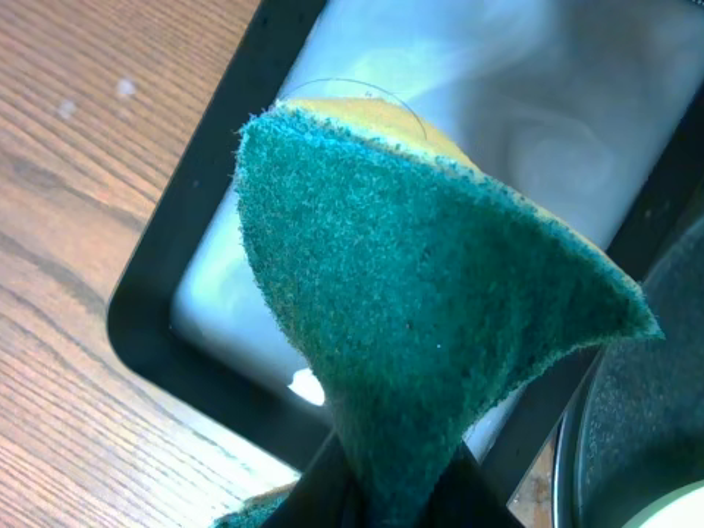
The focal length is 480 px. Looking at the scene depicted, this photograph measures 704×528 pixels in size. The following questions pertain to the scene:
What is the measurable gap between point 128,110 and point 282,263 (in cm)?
22.4

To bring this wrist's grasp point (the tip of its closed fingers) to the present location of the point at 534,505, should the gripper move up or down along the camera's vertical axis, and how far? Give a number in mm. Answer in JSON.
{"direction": "down", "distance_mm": 84}

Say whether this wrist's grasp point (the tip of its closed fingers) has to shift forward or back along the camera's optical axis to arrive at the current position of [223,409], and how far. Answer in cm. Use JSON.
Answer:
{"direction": "forward", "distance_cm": 13.2}

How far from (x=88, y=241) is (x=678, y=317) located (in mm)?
294

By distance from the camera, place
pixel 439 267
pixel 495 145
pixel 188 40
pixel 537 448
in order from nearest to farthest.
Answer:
1. pixel 439 267
2. pixel 537 448
3. pixel 495 145
4. pixel 188 40

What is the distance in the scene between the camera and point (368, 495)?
69mm

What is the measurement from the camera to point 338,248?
6.6 cm

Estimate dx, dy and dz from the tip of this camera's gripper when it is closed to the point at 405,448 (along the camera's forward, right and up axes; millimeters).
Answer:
(-29, 0, 8)

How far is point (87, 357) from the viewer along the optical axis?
10.34 inches

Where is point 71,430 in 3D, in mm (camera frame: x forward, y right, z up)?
(266, -149, -89)

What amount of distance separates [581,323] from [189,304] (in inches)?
8.48

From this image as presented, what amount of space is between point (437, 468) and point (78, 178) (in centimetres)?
25.7

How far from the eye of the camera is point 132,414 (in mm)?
259

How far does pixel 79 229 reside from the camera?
26.0cm

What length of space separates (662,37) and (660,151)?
0.168ft

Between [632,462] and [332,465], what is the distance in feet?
0.673

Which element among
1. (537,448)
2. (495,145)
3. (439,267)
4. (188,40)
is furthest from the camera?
(188,40)

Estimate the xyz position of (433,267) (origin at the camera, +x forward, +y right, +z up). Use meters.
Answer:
(0.063, 0.011, 0.000)

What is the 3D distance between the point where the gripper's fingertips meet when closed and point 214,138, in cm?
16.2

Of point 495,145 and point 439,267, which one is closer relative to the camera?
point 439,267

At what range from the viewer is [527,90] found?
213 mm

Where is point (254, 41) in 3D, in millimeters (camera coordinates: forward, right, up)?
(202, -40, 92)

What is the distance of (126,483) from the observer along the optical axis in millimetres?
262

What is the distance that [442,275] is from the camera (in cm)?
6.2

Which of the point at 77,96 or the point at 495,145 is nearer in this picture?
the point at 495,145

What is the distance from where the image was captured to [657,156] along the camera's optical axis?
204 mm

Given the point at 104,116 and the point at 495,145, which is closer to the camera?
the point at 495,145
